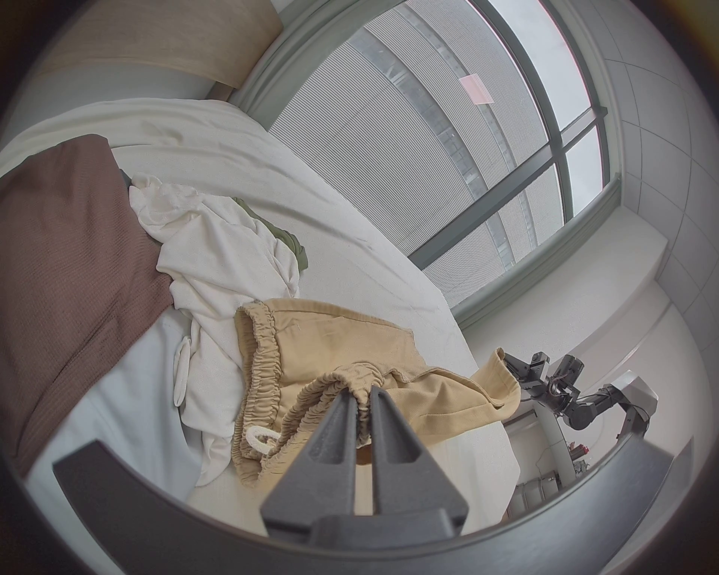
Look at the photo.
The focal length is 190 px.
I'm trying to figure out how much farther back pixel (471, 281) is than pixel (267, 197). Any idea in centimeters? Reply in plain English. -> Around 126 centimetres, I think.
Can you measure pixel (448, 185) to pixel (475, 247) in centimeters? Reply in plain English. -> It comes to 55 centimetres.
Compute the depth of pixel (517, 234) in camera coordinates. (in centimeters) Reply in plain English. -> Somewhere near 136 centimetres.
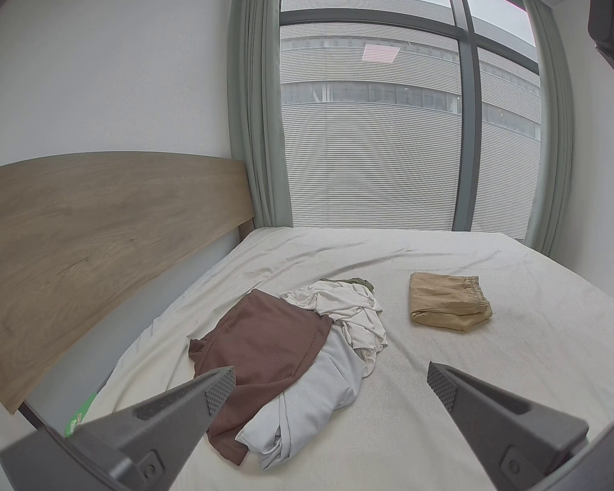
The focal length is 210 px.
Can you measure pixel (306, 453) to pixel (465, 110) in centimeters? Reply in plain English. -> It comes to 202 centimetres.
Compute the depth of pixel (187, 240) in camera coordinates. (in centimeters) Reply in plain English. -> Somewhere near 75 centimetres.
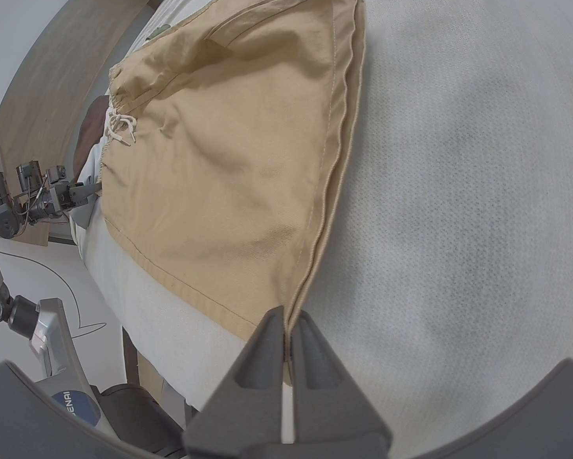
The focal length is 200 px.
Can you measure pixel (346, 288) to pixel (445, 212) in centimeters? Reply in plain English. -> It comes to 6 centimetres.
Compute the depth of pixel (290, 213) in camera coordinates. (in centimeters) Reply in plain English. -> Somewhere near 11 centimetres.
